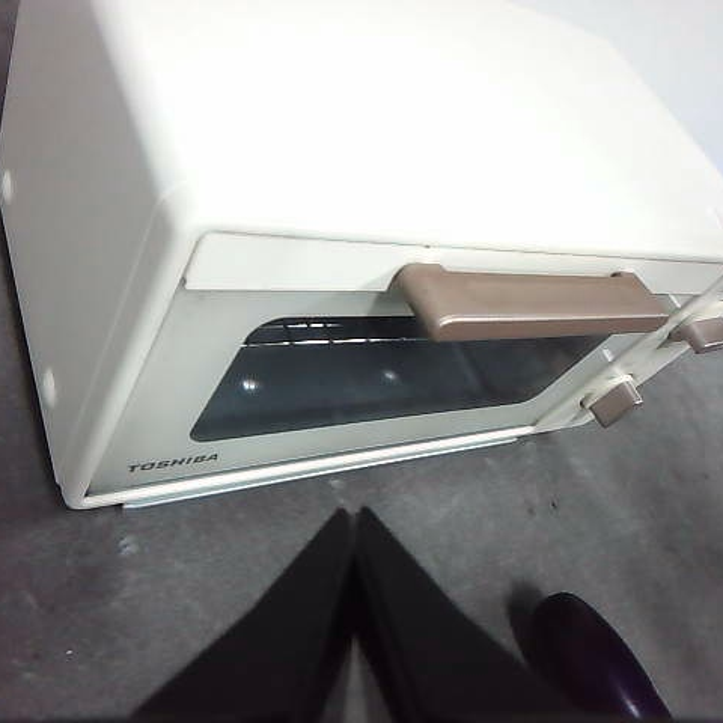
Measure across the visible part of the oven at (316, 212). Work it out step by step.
Real size ≈ 38.8 cm
Endpoints: (11, 266), (697, 146)
Apparent size = √((697 - 11)² + (266 - 146)²) = 696 px
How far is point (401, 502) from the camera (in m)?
0.421
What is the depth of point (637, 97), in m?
0.421
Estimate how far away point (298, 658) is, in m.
0.076
